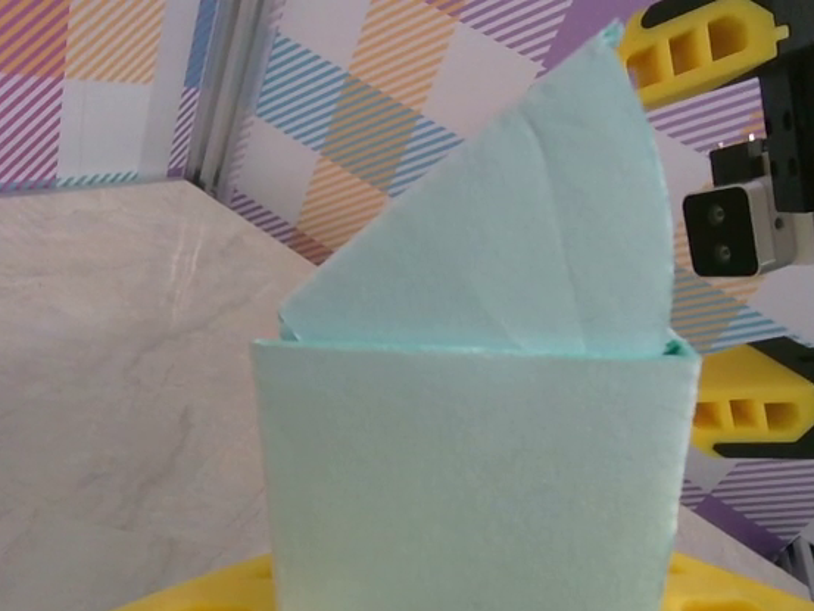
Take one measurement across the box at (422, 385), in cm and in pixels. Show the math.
Actual size ~ 4.3 cm
Endpoints: (258, 402), (698, 358)
Apparent size = sqrt((698 - 258)**2 + (402 - 358)**2) = 442 px
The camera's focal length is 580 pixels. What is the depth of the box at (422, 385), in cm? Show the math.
Depth = focal length * actual size / apparent size = 580 * 4.3 / 442 = 5.6 cm
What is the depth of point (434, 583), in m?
0.060
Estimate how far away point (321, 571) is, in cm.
6.0
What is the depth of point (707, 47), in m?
0.164
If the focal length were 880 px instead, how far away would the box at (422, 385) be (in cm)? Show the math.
Depth = focal length * actual size / apparent size = 880 * 4.3 / 442 = 8.6 cm
